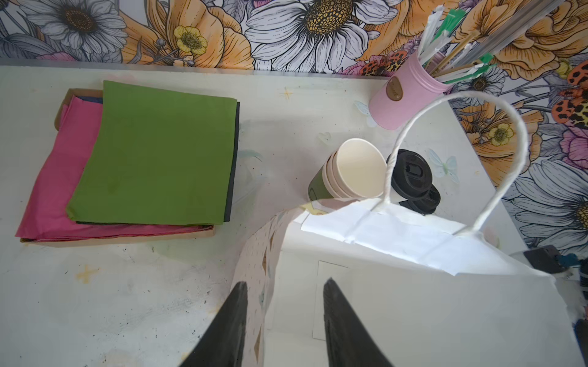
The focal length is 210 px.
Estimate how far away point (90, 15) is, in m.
0.340
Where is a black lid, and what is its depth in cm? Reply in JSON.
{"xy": [411, 175], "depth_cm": 35.1}
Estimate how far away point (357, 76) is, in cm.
61.2
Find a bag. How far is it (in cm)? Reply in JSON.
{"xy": [390, 253], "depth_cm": 17.9}
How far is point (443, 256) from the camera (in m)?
0.174
